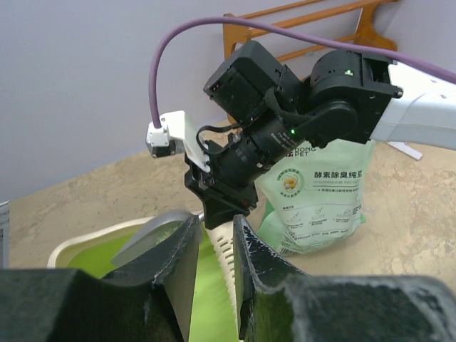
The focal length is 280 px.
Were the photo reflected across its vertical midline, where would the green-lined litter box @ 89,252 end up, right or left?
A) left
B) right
B

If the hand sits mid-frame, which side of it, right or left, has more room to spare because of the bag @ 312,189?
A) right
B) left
B

